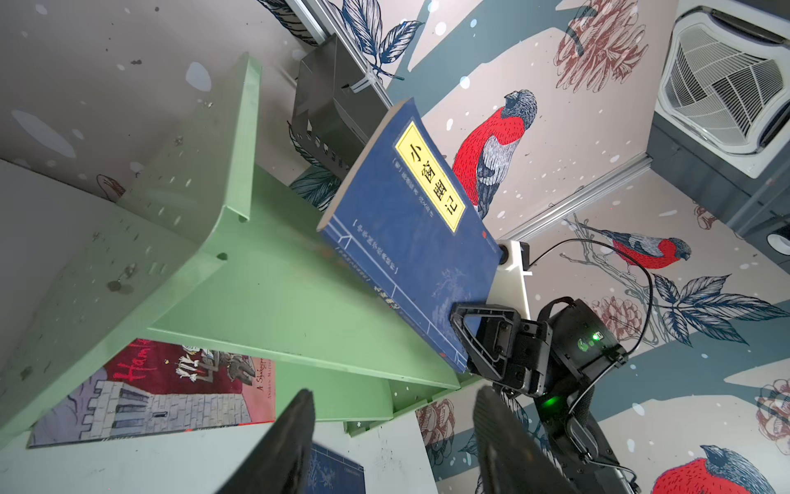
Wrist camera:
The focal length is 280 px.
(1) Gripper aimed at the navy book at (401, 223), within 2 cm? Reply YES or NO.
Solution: YES
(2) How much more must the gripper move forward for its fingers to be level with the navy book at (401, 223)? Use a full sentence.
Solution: For the fingertips to be even with the navy book at (401, 223), the arm must advance 12.6 cm.
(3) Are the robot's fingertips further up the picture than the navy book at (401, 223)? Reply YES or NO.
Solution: NO.
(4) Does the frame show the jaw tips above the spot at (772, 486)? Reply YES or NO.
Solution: YES.
